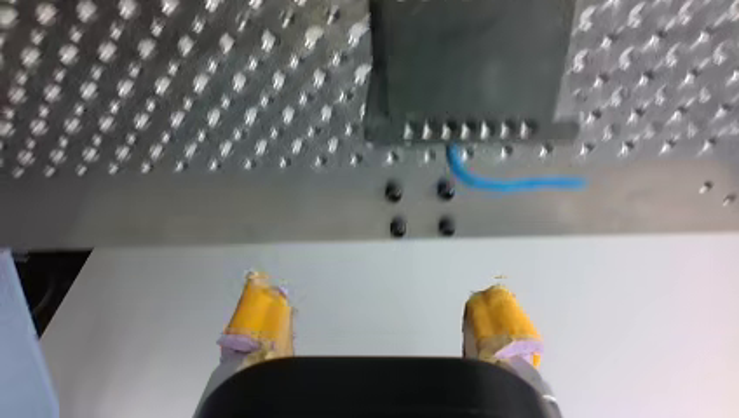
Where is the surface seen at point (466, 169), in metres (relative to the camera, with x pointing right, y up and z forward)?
(0.052, 0.029, 0.286)

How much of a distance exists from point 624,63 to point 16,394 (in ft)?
2.22

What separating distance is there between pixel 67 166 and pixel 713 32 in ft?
1.10

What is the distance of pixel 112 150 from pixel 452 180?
7.47 inches

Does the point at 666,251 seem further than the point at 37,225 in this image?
Yes

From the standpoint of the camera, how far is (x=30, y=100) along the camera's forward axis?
0.27 meters

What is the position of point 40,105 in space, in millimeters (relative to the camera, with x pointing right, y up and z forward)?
(-173, 62, 275)

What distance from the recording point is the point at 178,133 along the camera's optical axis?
28.1 centimetres

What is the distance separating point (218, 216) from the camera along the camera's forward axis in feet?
1.07

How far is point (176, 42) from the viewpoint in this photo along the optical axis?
24.5cm

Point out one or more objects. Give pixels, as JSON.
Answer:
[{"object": "dark holder block", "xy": [471, 70]}, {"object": "cable", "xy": [509, 183]}]

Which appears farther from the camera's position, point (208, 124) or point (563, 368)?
point (563, 368)

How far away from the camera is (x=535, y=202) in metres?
0.30

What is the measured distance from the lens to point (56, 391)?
62.4 cm

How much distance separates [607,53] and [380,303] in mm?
476

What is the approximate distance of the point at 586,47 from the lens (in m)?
0.23

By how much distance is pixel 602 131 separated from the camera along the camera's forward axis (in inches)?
10.34

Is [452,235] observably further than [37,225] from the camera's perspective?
No
